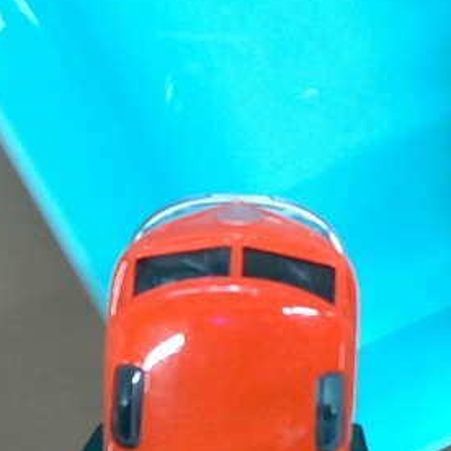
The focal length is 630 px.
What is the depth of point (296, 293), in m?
0.112
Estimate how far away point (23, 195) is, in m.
0.340
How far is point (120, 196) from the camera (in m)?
0.340
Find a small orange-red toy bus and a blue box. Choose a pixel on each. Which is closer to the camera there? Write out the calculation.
Small orange-red toy bus: at (231, 322), depth ≈ 10.8 cm
Blue box: at (379, 31), depth ≈ 33.2 cm
Depths: 10.8 < 33.2
Closer to the camera: small orange-red toy bus
